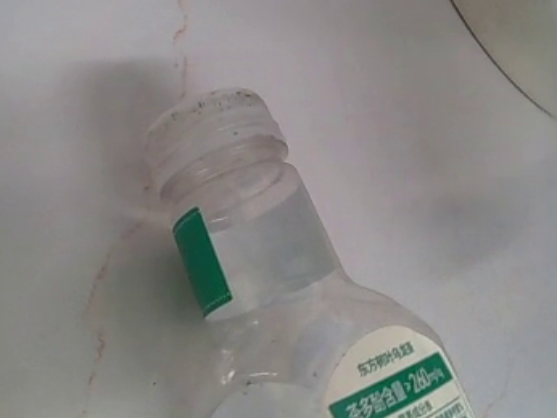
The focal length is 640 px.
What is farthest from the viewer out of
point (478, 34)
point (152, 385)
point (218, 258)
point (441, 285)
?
point (478, 34)

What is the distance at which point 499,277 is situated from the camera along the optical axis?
0.31 m

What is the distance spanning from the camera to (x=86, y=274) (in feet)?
0.58

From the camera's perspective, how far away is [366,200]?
266 millimetres

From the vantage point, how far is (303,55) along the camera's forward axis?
0.906ft

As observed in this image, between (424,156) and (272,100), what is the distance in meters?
0.09

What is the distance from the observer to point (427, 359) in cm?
15.9

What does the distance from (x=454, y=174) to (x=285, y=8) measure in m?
0.12

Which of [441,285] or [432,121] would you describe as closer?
[441,285]

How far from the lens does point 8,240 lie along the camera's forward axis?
16.7 centimetres

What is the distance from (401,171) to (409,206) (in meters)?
0.02

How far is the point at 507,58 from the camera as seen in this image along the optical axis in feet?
1.28

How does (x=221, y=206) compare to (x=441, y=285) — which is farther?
(x=441, y=285)

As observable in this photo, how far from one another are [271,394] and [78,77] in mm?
116

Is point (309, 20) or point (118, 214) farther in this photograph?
point (309, 20)

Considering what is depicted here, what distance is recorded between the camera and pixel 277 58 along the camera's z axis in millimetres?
264

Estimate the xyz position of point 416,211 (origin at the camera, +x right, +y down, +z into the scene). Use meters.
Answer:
(0.061, 0.001, 0.285)

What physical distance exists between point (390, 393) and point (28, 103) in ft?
0.42

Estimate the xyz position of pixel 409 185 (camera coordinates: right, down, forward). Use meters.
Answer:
(0.059, -0.011, 0.289)

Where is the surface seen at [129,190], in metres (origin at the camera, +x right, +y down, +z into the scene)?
(-0.047, -0.006, 0.196)

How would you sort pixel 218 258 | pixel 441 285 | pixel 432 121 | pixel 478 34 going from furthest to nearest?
pixel 478 34 → pixel 432 121 → pixel 441 285 → pixel 218 258

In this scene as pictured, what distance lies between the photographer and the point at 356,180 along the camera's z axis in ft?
0.88

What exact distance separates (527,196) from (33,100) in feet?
0.88
